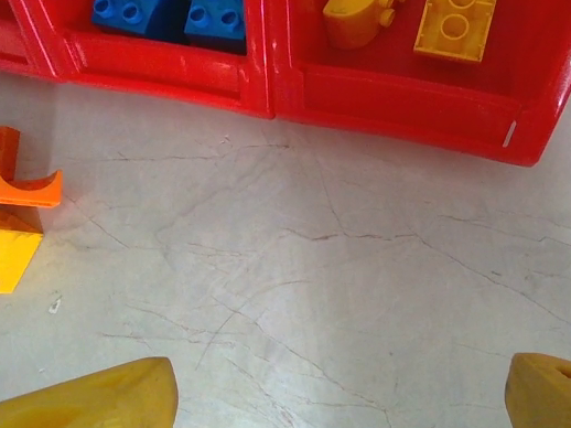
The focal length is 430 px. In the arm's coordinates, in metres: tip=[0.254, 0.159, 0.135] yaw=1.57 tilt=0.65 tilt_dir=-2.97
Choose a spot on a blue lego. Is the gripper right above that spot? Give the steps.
Blue lego: pixel (138, 2)
Going straight down, the gripper lands at: (372, 331)
Offset right in the image ≈ -0.109 m
Offset up in the image ≈ 0.161 m
Image right, in the arm's axes = (cos(yaw), sin(yaw)) = (cos(1.57), sin(1.57)) = (0.001, 1.000)
Image up, in the arm's axes = (-sin(yaw), cos(yaw)) = (-1.000, 0.001)
Move = offset right · image right + offset up · image up = -0.109 · (0.001, 1.000) + 0.161 · (-1.000, 0.001) = (-0.161, -0.109) m
Goal = tip + move = (0.254, 0.159) + (-0.161, -0.109) = (0.093, 0.050) m
Distance to move = √((-0.161)² + (-0.109)²) = 0.194 m
Lined up (within 0.02 m)? 0.194 ≥ 0.02, so no
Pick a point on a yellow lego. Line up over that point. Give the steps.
Yellow lego: pixel (358, 8)
Going straight down, the gripper lands at: (372, 331)
Offset right in the image ≈ 0.000 m
Offset up in the image ≈ 0.149 m
Image right, in the arm's axes = (cos(yaw), sin(yaw)) = (cos(1.57), sin(1.57)) = (0.001, 1.000)
Image up, in the arm's axes = (-sin(yaw), cos(yaw)) = (-1.000, 0.001)
Move = offset right · image right + offset up · image up = 0.000 · (0.001, 1.000) + 0.149 · (-1.000, 0.001) = (-0.149, 0.000) m
Goal = tip + move = (0.254, 0.159) + (-0.149, 0.000) = (0.105, 0.159) m
Distance to move = √((-0.149)² + 0.000²) = 0.149 m
Lined up to begin with (within 0.02 m)? 0.149 ≥ 0.02, so no
